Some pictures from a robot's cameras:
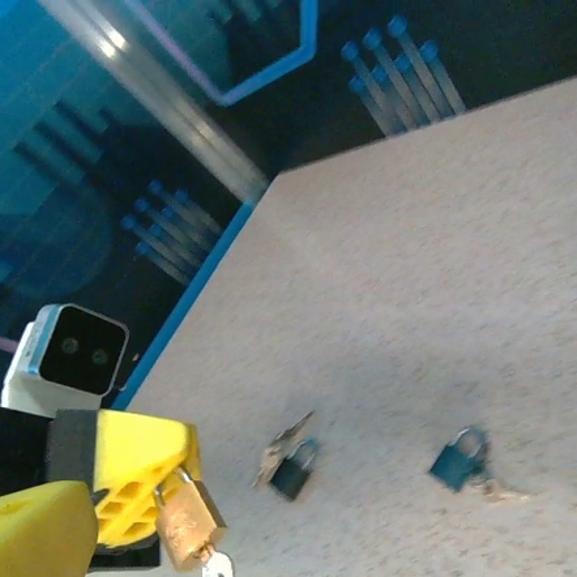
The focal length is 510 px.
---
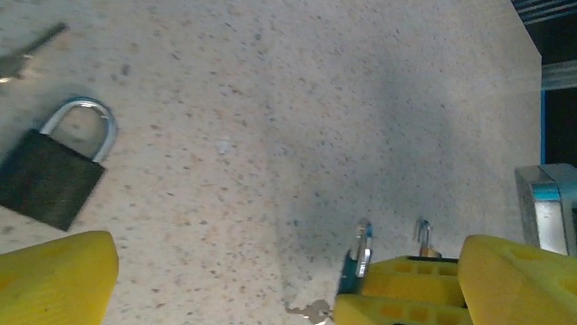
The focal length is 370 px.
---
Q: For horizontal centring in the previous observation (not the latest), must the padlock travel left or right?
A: Left
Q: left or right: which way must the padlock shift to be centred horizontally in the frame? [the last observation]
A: Right
